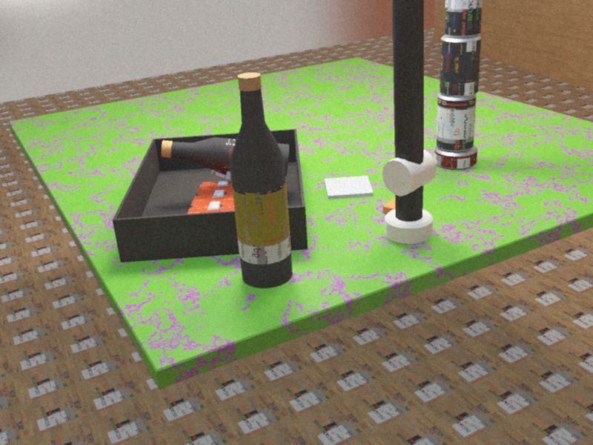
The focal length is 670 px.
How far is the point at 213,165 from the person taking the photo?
1.22 meters

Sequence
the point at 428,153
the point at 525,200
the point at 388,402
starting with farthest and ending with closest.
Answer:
the point at 388,402 → the point at 525,200 → the point at 428,153

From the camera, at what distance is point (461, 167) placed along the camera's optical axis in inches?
52.47

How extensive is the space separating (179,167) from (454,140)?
57.0cm

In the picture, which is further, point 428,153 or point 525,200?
point 525,200

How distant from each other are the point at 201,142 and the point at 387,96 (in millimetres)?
790

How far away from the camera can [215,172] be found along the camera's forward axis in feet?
4.21

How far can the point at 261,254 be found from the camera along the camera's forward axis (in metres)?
0.95

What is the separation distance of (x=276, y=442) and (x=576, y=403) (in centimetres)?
78.2

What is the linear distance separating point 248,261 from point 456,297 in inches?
55.81

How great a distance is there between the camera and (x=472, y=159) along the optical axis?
1.33m

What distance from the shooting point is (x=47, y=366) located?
201.9 centimetres

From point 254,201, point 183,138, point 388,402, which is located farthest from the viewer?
point 388,402

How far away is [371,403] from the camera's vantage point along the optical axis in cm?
178.4

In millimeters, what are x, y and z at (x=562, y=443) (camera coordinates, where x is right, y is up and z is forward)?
(643, -532, 1617)

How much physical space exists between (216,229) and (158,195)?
29.9cm

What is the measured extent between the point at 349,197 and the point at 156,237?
37.8 centimetres

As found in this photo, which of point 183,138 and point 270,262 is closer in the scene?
point 270,262

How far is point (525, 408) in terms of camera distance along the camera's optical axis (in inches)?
68.24

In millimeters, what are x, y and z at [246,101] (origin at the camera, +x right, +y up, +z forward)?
(-65, 158, 877)

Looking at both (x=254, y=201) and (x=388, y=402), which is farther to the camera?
(x=388, y=402)

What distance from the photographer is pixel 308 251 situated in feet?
3.50

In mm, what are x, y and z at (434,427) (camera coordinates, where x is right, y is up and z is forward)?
(349, -517, 1690)
